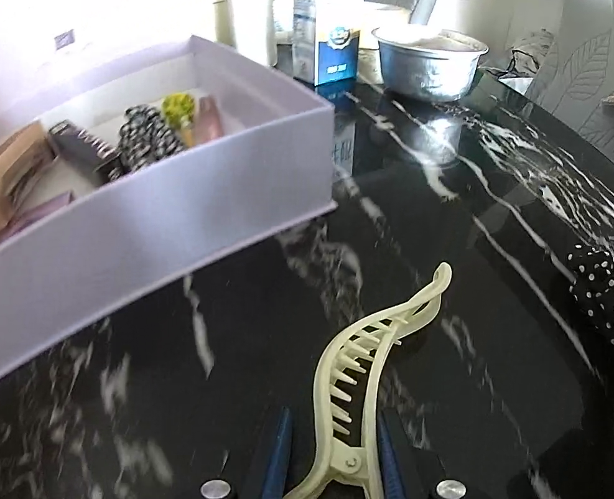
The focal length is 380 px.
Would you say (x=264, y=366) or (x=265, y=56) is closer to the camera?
(x=264, y=366)

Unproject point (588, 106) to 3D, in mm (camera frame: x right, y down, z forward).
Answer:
(376, -220, 395)

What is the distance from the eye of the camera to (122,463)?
111mm

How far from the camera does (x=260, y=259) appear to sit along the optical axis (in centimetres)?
17.6

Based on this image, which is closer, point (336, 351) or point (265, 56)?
point (336, 351)

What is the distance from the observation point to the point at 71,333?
5.90 inches

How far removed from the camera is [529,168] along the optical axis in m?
0.237

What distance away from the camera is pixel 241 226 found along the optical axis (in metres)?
0.174

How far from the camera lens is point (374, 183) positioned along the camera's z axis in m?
0.216

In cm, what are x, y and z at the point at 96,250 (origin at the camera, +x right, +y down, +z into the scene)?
(-8.4, -0.3, 13.7)

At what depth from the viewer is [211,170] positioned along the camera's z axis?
14.7 centimetres

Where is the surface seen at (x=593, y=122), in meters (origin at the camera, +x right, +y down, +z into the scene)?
(0.378, -0.194, 0.393)

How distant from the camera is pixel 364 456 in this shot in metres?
0.102

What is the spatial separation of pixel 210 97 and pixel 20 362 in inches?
8.85

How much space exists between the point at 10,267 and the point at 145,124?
0.454 feet

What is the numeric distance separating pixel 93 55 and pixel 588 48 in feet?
1.938

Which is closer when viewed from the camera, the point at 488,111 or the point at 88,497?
the point at 88,497

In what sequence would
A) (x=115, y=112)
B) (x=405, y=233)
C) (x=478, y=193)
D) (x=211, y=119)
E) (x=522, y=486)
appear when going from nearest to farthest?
(x=522, y=486) → (x=405, y=233) → (x=478, y=193) → (x=211, y=119) → (x=115, y=112)

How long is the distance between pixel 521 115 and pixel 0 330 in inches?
16.16

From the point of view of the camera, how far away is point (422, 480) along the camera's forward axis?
7.2 cm

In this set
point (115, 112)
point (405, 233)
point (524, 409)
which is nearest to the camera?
point (524, 409)

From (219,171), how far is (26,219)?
5.31 inches

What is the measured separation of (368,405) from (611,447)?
0.359 ft
